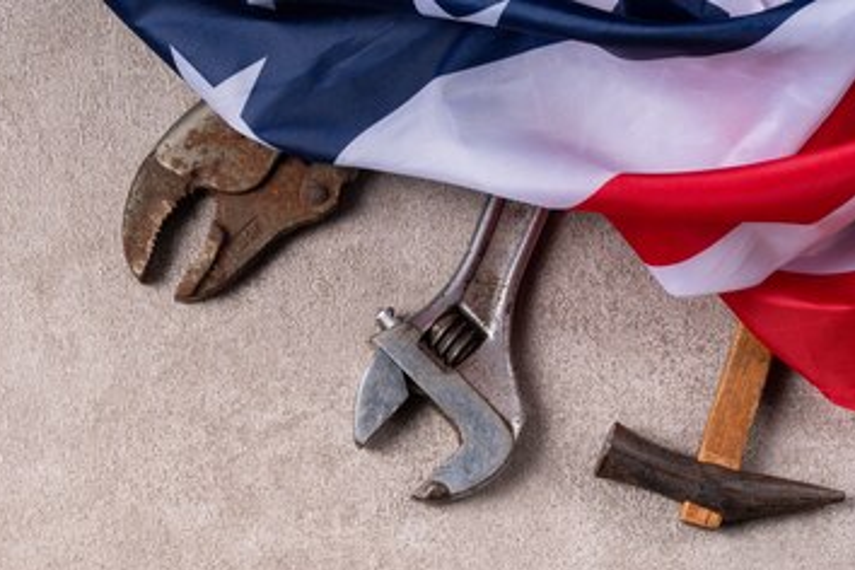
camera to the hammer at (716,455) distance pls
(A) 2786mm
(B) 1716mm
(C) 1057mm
C
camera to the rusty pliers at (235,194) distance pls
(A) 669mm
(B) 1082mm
B
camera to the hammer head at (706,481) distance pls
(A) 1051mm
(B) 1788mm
A
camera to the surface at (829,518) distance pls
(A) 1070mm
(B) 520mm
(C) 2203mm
A
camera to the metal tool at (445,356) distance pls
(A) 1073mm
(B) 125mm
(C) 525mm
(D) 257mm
A
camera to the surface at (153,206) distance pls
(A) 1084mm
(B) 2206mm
A
